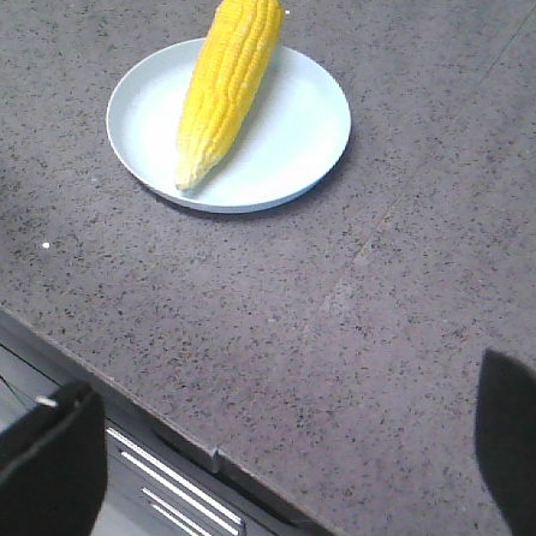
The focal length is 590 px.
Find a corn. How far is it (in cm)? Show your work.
Position in the image: (228, 79)
Edges: (192, 77), (252, 101)
Span in pixels = sqrt((252 - 192)^2 + (101 - 77)^2) = 65 px
Actual span ≈ 4.7 cm
Distance from the camera = focal length * actual span / span in pixels = 590 * 4.7 / 65 = 42.7 cm
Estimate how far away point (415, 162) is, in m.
0.459
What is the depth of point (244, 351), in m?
0.360
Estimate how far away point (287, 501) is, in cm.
31.3
